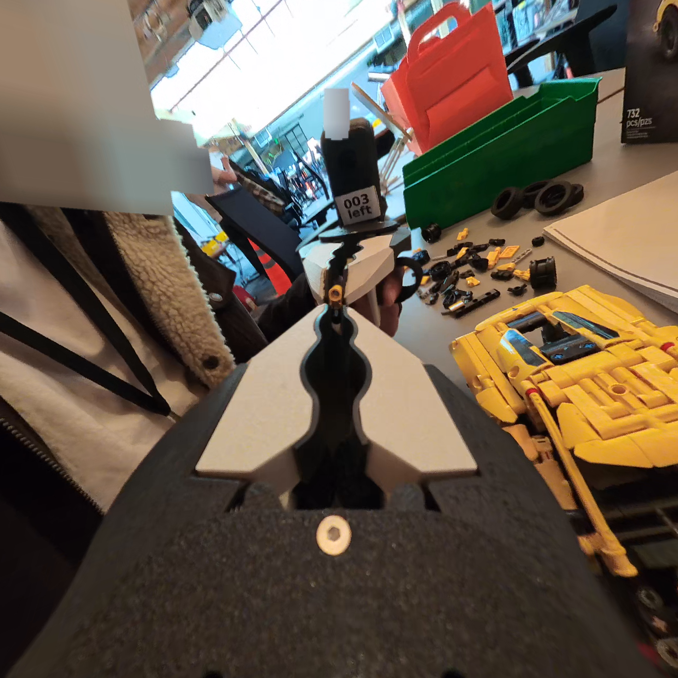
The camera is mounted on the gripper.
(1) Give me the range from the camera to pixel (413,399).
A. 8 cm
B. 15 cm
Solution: A
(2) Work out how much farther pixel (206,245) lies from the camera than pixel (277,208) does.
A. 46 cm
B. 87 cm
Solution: B
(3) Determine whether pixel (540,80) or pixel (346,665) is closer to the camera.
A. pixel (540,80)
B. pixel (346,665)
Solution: B
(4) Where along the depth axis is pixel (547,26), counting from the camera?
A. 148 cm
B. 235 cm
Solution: B
